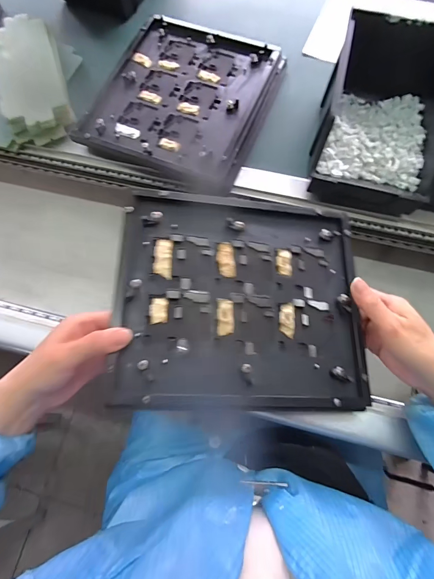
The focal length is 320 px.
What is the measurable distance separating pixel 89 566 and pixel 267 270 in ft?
1.014

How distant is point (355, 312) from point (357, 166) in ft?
0.673

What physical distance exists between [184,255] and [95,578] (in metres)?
0.287

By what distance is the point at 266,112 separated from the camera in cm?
50.9

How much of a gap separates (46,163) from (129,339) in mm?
380

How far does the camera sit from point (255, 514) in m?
0.294

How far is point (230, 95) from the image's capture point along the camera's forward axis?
485 millimetres

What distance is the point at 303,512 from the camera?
0.911 ft

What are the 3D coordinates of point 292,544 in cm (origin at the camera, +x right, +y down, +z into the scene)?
(5.8, 19.5, 24.3)

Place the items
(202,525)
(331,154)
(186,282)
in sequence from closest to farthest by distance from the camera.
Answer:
(202,525) → (186,282) → (331,154)

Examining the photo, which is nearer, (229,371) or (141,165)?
(229,371)

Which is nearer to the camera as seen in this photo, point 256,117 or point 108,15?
point 256,117

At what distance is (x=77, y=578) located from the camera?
9.13 inches

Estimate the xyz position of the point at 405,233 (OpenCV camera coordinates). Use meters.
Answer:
(0.269, -0.080, 0.453)

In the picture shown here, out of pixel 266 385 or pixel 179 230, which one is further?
pixel 179 230

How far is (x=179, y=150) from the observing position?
1.493 ft

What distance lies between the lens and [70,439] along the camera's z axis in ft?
3.345

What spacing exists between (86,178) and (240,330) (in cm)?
38.2

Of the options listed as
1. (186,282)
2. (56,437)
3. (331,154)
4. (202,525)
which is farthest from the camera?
(56,437)

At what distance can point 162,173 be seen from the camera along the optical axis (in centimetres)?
46.6

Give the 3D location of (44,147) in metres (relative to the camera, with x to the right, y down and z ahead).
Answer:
(-0.268, -0.220, 0.494)

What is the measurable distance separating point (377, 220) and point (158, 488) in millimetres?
453

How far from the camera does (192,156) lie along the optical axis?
44.8 centimetres
